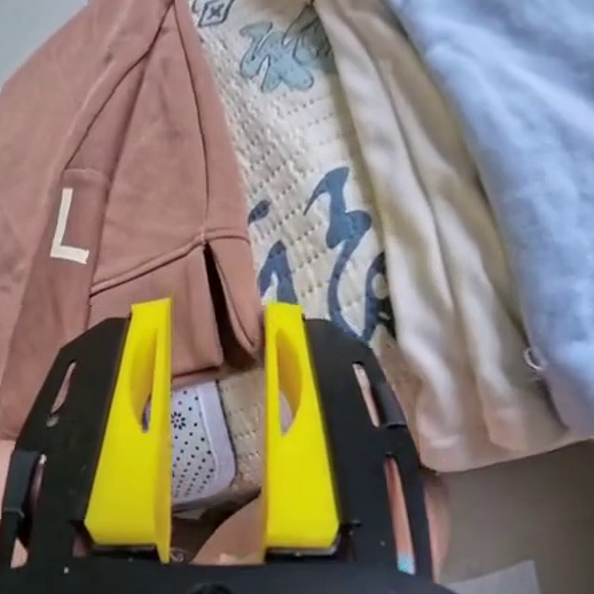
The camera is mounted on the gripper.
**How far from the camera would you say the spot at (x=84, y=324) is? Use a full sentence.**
The spot at (x=84, y=324) lies at roughly 20.6 cm from the camera.

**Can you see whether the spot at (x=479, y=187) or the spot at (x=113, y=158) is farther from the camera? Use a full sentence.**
Checking the spot at (x=479, y=187) against the spot at (x=113, y=158), the farther from the camera turns out to be the spot at (x=113, y=158).

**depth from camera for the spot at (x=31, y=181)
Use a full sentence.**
The spot at (x=31, y=181) sits 23.6 cm from the camera.

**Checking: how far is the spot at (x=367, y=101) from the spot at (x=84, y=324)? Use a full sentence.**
Going straight from the spot at (x=367, y=101) to the spot at (x=84, y=324) covers 20.5 cm.

